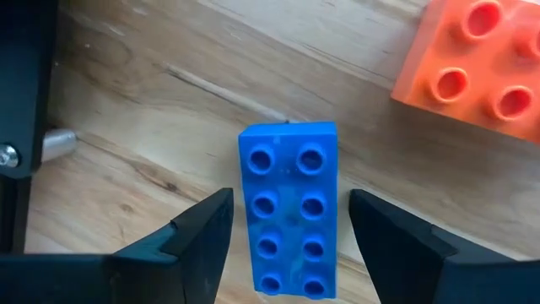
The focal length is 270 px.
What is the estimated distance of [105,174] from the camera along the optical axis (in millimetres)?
137

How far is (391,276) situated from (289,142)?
0.049 metres

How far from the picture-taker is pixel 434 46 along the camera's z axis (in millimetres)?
71

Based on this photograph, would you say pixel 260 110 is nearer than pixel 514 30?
No

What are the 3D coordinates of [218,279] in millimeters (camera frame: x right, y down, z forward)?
(-17, 40, 86)

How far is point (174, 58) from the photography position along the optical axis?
4.42 inches

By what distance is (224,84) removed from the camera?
11.1 cm

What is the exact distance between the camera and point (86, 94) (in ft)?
0.411

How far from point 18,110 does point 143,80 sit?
0.147 feet

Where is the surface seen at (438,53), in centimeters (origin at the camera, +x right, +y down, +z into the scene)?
(4.4, -2.6, 7.1)

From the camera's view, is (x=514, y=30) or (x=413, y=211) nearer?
(x=514, y=30)

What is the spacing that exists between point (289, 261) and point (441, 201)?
2.50 inches

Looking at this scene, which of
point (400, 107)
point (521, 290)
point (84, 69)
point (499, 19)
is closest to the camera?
point (521, 290)

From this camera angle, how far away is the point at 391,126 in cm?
10.2

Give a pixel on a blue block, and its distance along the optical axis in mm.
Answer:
(288,210), 94 mm

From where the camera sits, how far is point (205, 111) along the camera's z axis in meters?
0.116

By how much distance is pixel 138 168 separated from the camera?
0.132 meters

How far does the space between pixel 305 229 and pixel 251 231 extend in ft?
0.063

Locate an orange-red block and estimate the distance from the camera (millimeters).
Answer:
[472,68], 70 millimeters
